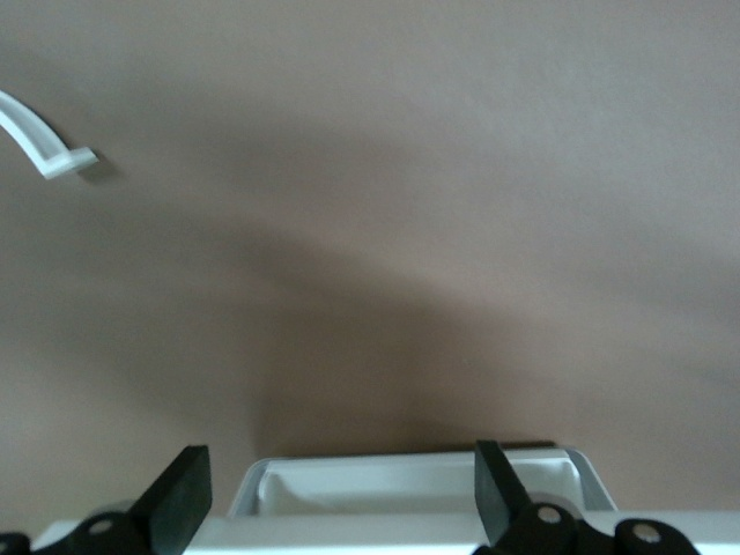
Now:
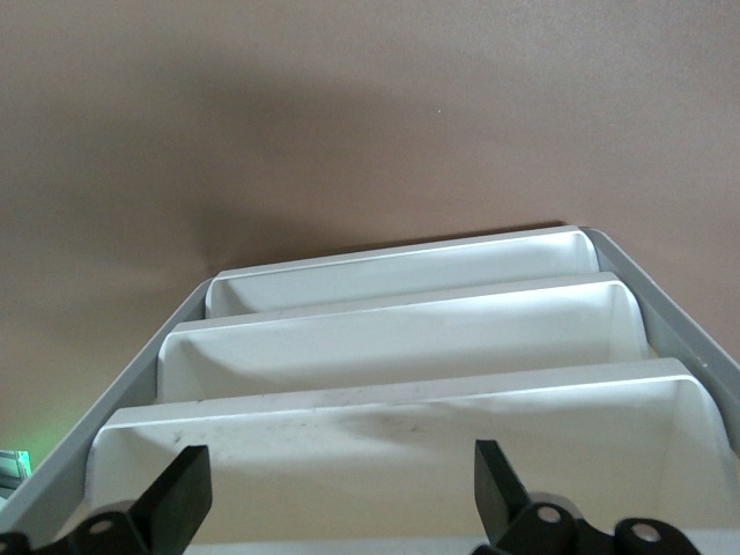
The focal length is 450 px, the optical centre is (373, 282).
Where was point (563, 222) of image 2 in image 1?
[554, 443]
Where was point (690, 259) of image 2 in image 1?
[652, 475]
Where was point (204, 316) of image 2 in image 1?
[256, 508]
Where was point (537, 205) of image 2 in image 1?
[535, 429]
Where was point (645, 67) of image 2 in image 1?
[618, 348]
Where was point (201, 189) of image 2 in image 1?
[268, 396]
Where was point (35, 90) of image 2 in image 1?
[147, 317]
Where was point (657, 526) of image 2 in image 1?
on the gripper
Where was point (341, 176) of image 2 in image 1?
[384, 398]
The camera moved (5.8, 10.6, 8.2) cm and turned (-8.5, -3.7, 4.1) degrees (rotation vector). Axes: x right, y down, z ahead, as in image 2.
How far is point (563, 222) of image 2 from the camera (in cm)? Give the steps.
Match in image 1: (554, 443)
Lens distortion: small
Corrected for the turn = (554, 443) rotated by (8.5, 3.7, -4.1) degrees = (590, 360)
Disparity in y = 360 − 222 = 138 px
Pixels from centre = 360 − 282 = 78 px
Depth = (focal length × move down − pixels from centre × move ahead) ÷ disparity = (450 × 10.6 − 78 × 8.2) ÷ 138 = (4770 − 639.6) ÷ 138 = 4130.4 ÷ 138 = 29.9 cm
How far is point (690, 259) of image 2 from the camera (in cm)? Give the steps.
Match in image 1: (652, 475)
Lens distortion: small
Corrected for the turn = (652, 475) rotated by (8.5, 3.7, -4.1) degrees = (690, 386)
Disparity in y = 386 − 259 = 127 px
Pixels from centre = 386 − 282 = 104 px
Depth = (focal length × move down − pixels from centre × move ahead) ÷ disparity = (450 × 10.6 − 104 × 8.2) ÷ 127 = (4770 − 852.8) ÷ 127 = 3917.2 ÷ 127 = 30.8 cm
